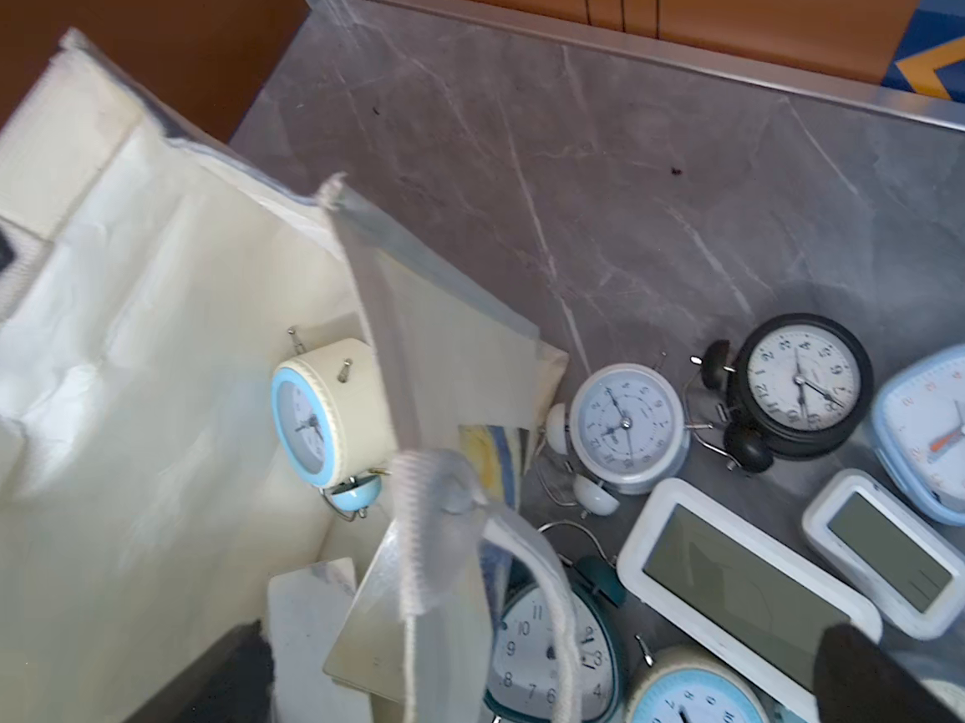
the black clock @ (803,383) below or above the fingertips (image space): Above.
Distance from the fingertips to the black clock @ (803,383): 319 millimeters.
